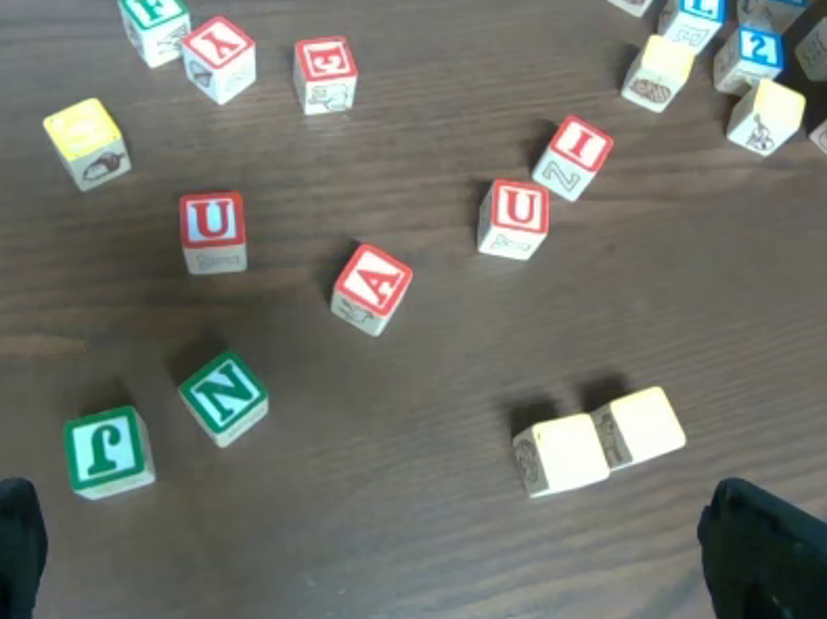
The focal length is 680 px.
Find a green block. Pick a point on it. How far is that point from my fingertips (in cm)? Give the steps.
Where the fingertips would meet: at (360, 519), depth ≈ 9.5 cm
Green block: at (225, 394), depth ≈ 30.0 cm
Ahead = object depth - fingertip depth = 30.0 - 9.5 = 20.5 cm
Right of the fingertips ≈ -6.2 cm
Down from the fingertips ≈ 1.7 cm
Distance = √(ahead² + right² + down²) = √(20.5² + (-6.2)² + 1.7²) = 21.5 cm
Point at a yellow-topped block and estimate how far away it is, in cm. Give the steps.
Pixel: (80, 128)
Edge pixels: (53, 143), (107, 116)
Apparent size = √((107 - 53)² + (143 - 116)²) = 60 px
Physical size ≈ 3.0 cm
Distance from the camera = focal length × physical size / apparent size = 680 × 3.0 / 60 = 34.0 cm
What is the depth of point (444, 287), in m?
0.37
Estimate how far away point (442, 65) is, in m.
0.43
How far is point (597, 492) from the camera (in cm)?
33.4
